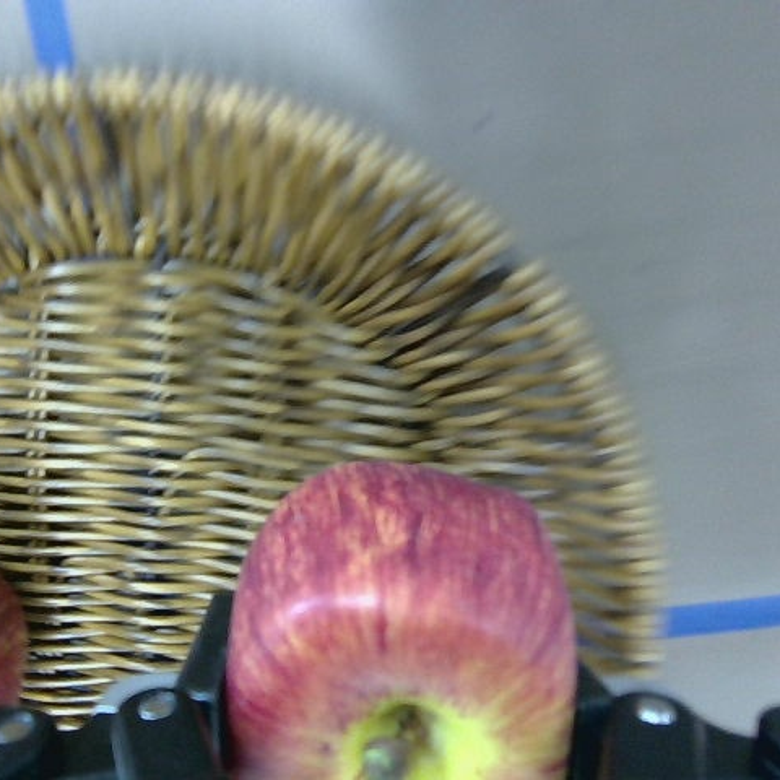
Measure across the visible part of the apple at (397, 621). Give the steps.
Real size ≈ 5.2 cm
Edges: (231, 621), (572, 621)
Size in pixels = 572 - 231 = 341 px
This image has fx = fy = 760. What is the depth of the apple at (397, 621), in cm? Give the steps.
Distance = focal length * real size / size in pixels = 760 * 5.2 / 341 = 11.6 cm
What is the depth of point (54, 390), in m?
0.206
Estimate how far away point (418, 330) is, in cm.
19.0
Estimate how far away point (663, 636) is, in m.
0.226
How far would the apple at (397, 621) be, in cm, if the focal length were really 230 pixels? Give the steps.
Distance = focal length * real size / size in pixels = 230 * 5.2 / 341 = 3.5 cm
